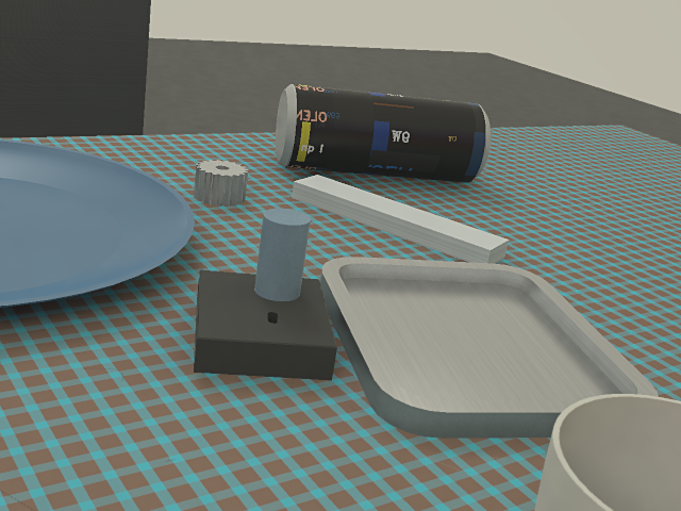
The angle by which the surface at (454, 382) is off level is 0°.
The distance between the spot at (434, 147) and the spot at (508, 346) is 9 in.
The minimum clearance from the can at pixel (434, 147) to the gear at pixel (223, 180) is 2 in.
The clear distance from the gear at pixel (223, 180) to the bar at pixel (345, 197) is 1 in.
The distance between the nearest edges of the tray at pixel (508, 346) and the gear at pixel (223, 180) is 4 in.
